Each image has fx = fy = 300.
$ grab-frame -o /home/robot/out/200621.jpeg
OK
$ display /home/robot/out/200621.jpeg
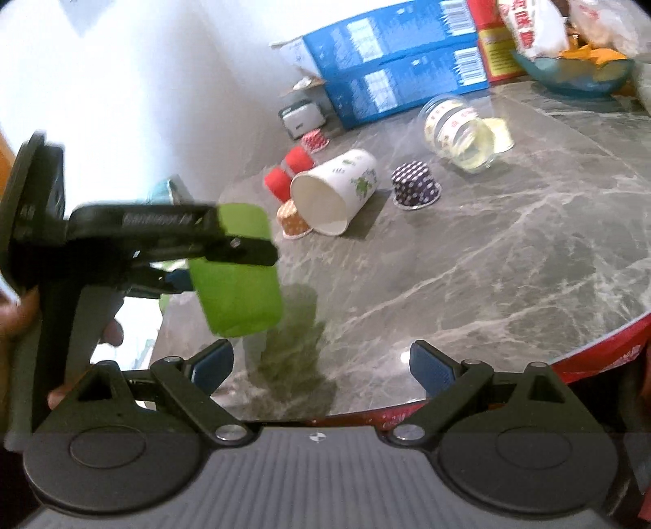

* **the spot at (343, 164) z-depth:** 0.29 m.
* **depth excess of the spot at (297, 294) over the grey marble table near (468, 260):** 0.06 m.
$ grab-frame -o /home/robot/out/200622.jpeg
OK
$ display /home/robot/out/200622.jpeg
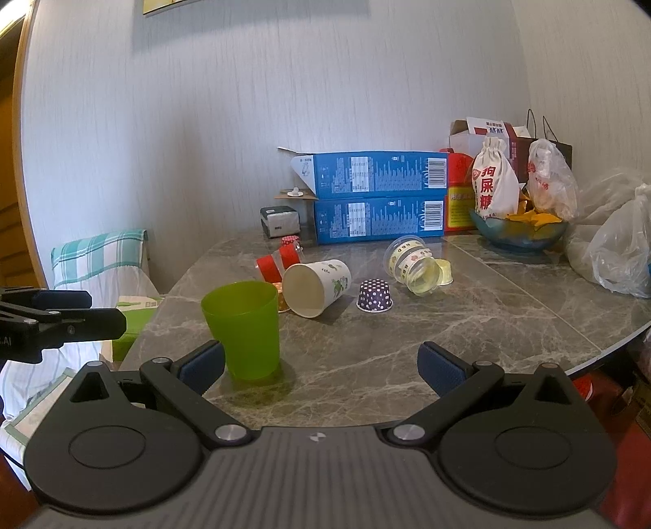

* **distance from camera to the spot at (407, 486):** 0.04 m.
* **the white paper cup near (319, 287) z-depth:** 0.38 m.
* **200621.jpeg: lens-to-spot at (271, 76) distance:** 0.69 m.
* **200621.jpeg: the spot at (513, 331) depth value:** 0.16 m.
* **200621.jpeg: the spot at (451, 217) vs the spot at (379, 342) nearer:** The spot at (379, 342).
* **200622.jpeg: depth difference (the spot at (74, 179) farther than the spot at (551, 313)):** 0.48 m.
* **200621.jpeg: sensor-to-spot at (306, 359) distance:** 0.22 m.
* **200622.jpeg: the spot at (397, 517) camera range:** 0.03 m.
